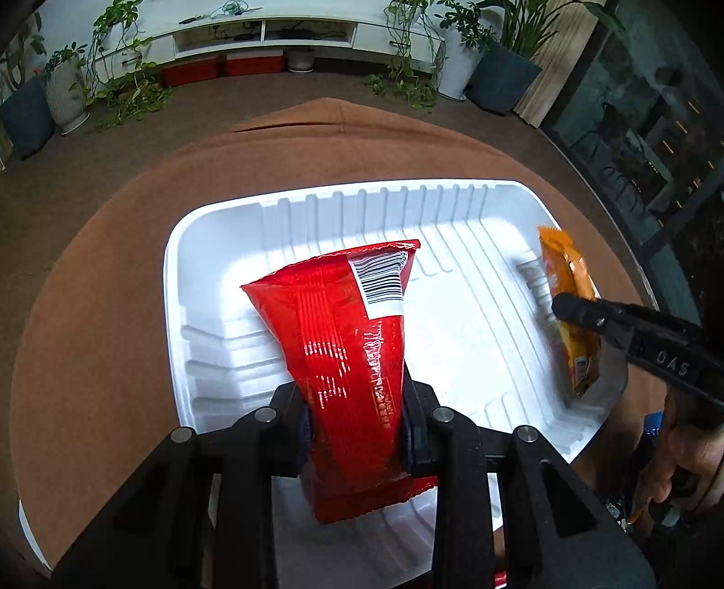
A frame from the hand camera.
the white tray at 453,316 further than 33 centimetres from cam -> Nope.
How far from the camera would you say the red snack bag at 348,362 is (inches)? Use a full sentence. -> The z-distance from the camera to the red snack bag at 348,362 is 3.6 inches.
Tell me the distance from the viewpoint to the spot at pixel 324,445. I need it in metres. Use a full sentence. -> The distance between the lens and the spot at pixel 324,445 is 0.088 metres.
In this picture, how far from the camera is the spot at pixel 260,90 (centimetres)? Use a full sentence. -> The depth of the spot at pixel 260,90 is 107.8 centimetres.
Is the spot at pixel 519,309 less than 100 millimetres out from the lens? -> Nope.
